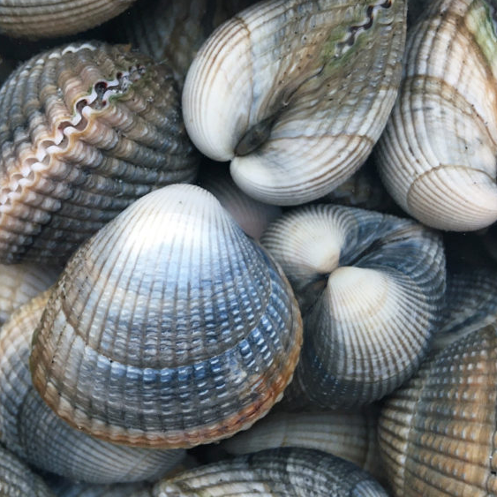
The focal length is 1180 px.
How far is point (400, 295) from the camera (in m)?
0.144
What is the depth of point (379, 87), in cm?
14.5
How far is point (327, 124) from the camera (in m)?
0.145
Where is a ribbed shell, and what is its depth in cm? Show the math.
Pixel: (166, 328)
Edge pixels: (49, 404), (269, 260)
Apparent span = √((269 − 49)² + (404 − 260)²) = 263 px
Real span ≈ 3.0 cm
Distance from the camera = focal length × real span ÷ apparent span = 1180 × 3.0 ÷ 263 = 13.5 cm
